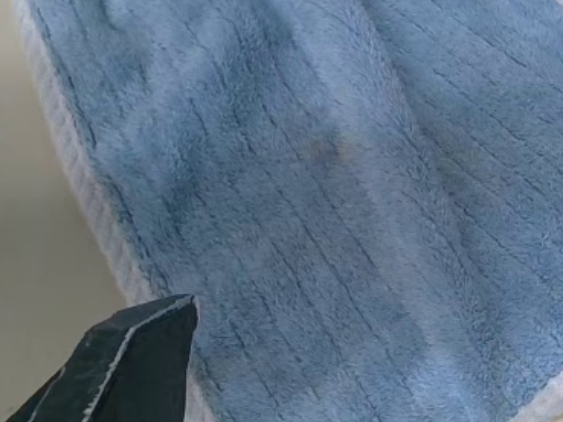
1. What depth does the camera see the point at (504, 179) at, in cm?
18.7 centimetres
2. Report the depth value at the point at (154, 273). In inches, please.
7.1 inches
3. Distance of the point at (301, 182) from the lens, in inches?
7.4 inches
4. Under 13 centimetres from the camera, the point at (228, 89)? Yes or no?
no
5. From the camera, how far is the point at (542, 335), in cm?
16.7 centimetres
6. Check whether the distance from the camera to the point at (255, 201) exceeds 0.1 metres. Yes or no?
yes
